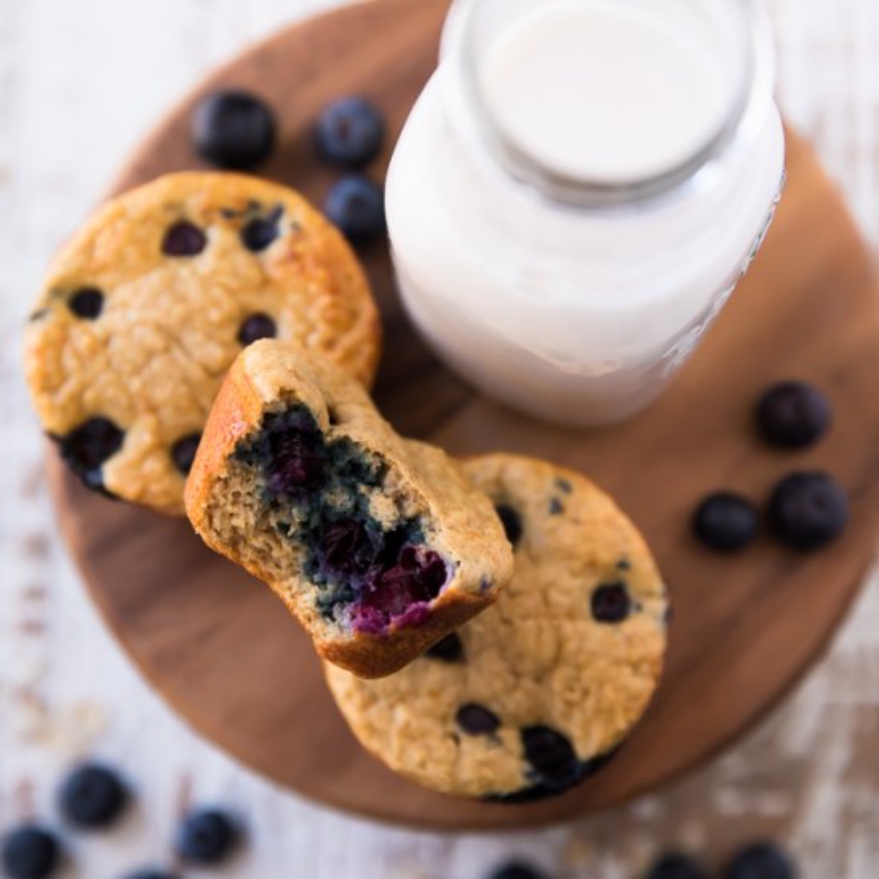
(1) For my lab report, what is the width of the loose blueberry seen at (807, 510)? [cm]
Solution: I'd put it at 1.5 cm.
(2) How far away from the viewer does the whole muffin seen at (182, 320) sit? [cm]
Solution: The camera is 37.3 cm from the whole muffin seen at (182, 320).
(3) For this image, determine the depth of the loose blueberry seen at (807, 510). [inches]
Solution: About 15.2 in.
